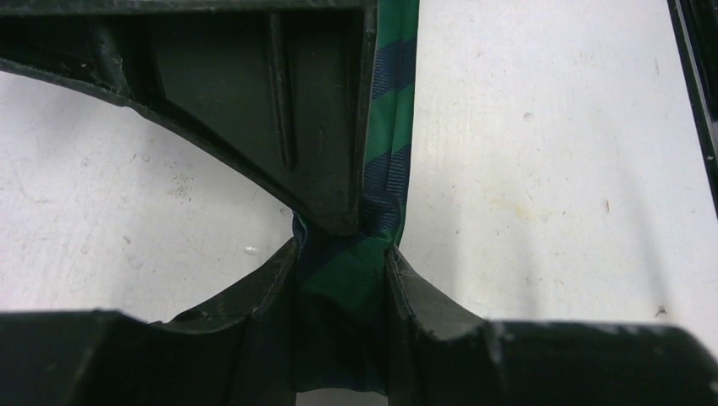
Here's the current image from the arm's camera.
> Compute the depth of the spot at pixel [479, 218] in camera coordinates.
Maybe 16.5 centimetres.
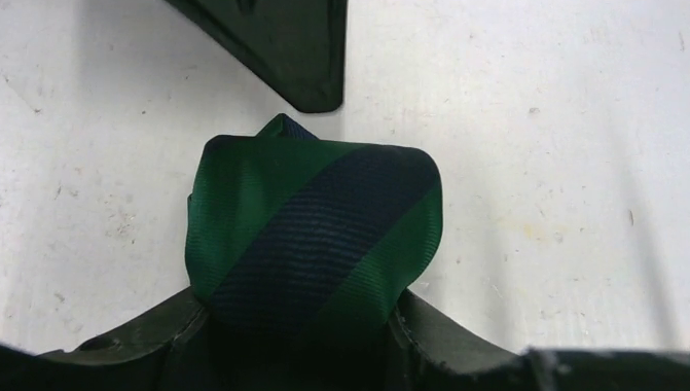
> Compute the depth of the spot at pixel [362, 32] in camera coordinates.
Maybe 19.1 centimetres.
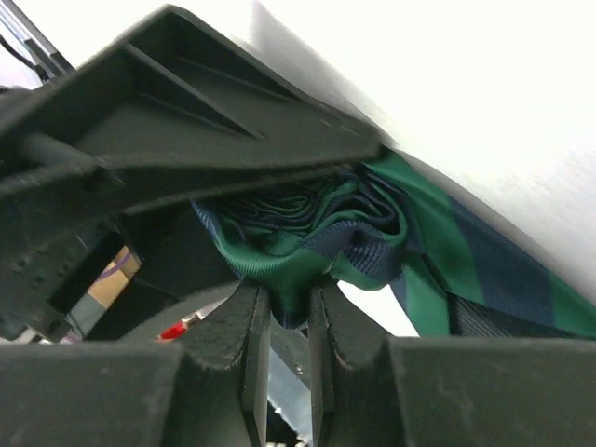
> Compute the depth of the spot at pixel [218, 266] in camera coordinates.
Maybe 16.5 centimetres.
